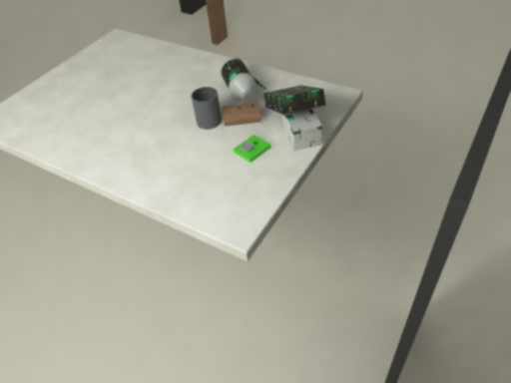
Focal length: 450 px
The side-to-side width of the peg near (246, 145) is 1 inch.
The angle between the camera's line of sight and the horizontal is 46 deg.
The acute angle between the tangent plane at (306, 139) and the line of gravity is 0 deg.
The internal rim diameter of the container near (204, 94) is 2 inches.
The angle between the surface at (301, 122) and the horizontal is 0 deg.
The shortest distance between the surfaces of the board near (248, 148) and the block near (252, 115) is 2 inches.
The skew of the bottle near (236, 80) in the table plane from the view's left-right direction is 72 deg.
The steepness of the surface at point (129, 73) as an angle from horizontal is 0 deg.
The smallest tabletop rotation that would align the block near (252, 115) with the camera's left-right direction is 6 deg.
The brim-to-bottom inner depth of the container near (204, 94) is 3 inches.
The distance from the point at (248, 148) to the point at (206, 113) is 6 inches.
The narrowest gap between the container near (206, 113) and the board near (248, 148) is 4 inches.
